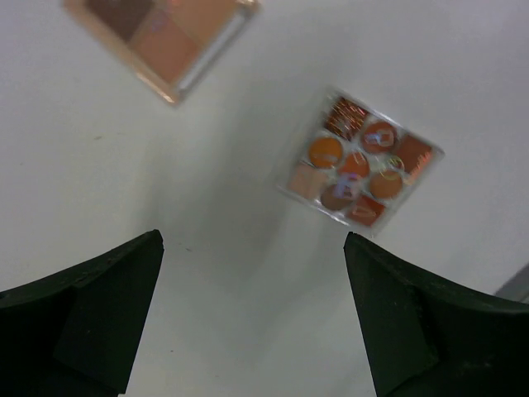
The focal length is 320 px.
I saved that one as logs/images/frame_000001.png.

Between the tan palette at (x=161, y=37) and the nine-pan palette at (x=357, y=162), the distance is 12 cm.
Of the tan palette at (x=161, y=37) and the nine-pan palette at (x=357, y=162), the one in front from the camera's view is the tan palette.
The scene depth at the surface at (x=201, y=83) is 17 cm.
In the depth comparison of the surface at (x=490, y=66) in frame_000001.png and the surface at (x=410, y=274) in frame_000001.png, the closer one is the surface at (x=410, y=274) in frame_000001.png.
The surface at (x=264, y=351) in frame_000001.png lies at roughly 28 cm from the camera.
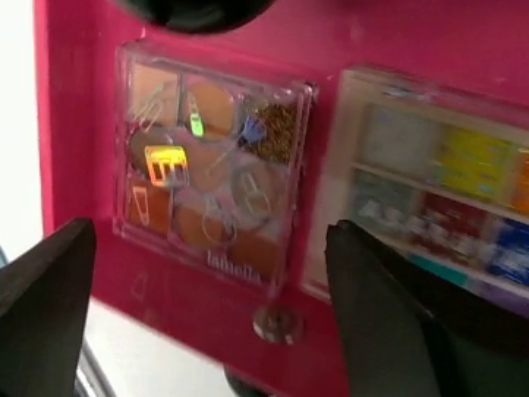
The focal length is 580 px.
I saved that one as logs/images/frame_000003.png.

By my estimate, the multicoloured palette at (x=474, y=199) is 15 cm from the camera.
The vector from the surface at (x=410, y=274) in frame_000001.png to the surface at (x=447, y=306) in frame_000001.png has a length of 3 cm.
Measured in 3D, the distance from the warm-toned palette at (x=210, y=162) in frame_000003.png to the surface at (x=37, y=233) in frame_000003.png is 17 cm.
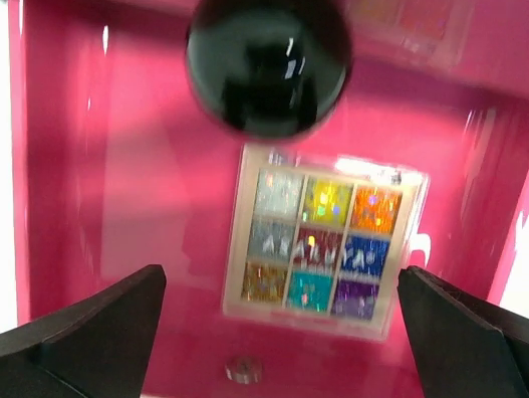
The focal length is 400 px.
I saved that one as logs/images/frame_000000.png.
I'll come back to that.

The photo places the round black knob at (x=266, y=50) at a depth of 7 cm.
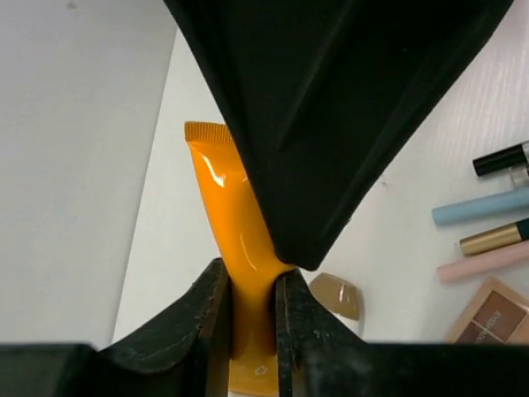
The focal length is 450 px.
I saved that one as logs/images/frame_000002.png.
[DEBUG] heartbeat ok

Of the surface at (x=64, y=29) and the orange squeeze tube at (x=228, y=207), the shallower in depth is the orange squeeze tube at (x=228, y=207).
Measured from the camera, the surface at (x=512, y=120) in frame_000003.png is 14 cm away.
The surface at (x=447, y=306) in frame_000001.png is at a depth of 7 cm.
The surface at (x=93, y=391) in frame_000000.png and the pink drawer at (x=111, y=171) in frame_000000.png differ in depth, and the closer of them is the surface at (x=93, y=391) in frame_000000.png.
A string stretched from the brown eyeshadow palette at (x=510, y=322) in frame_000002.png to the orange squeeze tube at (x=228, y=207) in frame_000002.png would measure 26 cm.
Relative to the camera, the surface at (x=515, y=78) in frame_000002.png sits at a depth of 32 cm.
